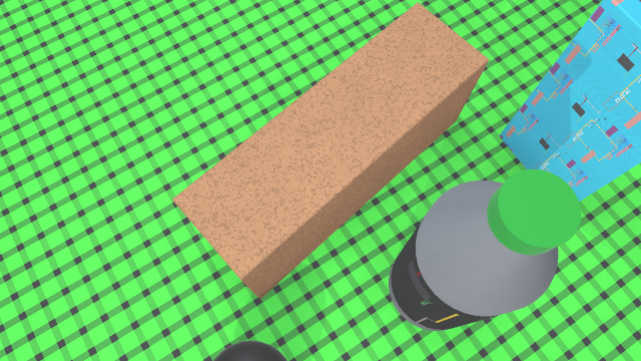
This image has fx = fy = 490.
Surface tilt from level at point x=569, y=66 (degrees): 90
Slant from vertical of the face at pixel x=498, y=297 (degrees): 27
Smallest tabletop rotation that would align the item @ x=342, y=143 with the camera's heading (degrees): 48
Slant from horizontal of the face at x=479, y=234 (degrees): 63
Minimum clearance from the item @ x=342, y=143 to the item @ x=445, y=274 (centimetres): 4.5
